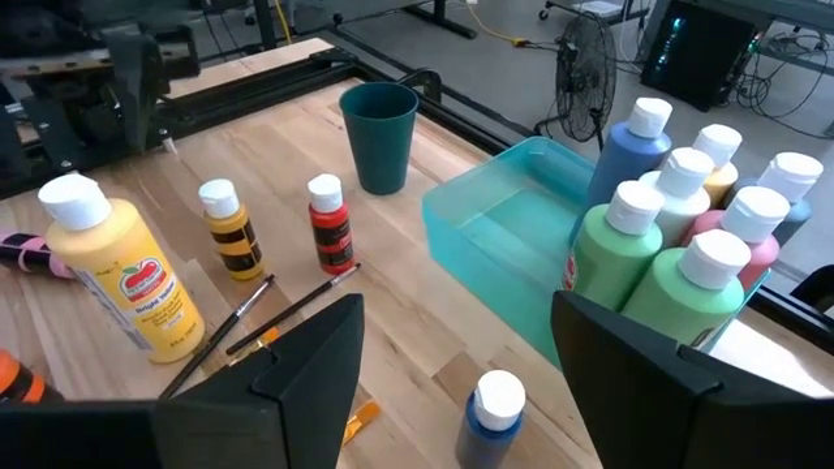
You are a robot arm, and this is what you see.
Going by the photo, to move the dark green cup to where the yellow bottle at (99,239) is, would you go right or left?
left

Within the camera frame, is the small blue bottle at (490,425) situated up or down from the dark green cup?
down

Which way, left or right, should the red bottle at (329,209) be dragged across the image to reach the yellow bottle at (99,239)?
left

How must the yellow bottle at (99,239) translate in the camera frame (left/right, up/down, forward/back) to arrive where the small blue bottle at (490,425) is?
right by 230 mm, down by 102 mm, back by 17 mm

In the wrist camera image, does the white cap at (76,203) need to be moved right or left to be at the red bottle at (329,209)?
right

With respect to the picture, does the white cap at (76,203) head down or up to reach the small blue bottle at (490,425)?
down

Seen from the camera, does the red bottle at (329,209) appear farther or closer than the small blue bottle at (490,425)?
farther

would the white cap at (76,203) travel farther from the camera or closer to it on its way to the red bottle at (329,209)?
farther

